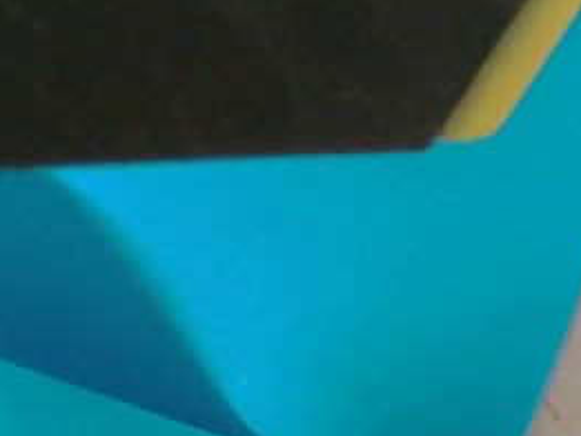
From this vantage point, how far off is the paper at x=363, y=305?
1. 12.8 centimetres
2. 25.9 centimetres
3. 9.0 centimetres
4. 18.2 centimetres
3
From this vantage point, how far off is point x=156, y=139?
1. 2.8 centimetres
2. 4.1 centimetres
2
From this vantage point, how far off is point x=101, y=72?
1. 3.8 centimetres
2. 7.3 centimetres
1
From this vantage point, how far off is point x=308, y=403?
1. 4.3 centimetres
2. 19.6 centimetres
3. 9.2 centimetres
3
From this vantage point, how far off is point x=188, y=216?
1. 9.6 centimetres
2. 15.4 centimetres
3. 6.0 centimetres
1
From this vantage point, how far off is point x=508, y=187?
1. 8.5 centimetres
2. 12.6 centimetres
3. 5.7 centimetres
1
